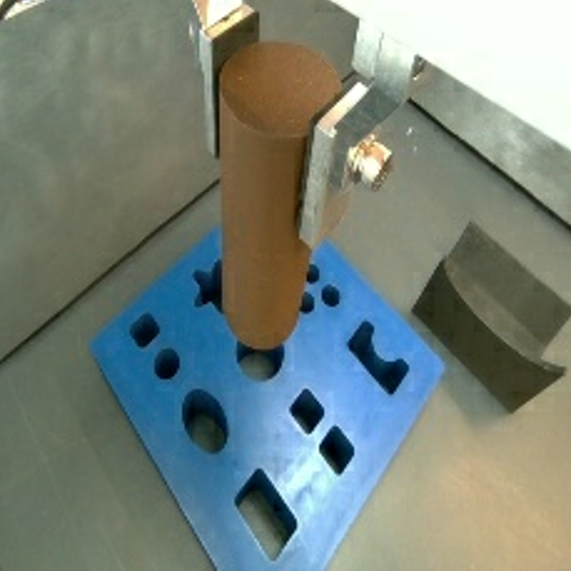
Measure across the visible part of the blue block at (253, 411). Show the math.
True size ≈ 23.0 cm
Edge pixels: (170, 488), (380, 297)
Size in pixels = sqrt((380 - 170)^2 + (488 - 297)^2) = 284 px
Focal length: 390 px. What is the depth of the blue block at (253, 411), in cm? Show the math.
Distance = focal length * true size / size in pixels = 390 * 23.0 / 284 = 31.6 cm
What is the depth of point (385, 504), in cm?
34.4
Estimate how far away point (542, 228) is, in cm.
49.8
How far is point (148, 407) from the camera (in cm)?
32.2
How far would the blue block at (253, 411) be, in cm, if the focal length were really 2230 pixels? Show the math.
Distance = focal length * true size / size in pixels = 2230 * 23.0 / 284 = 180.6 cm
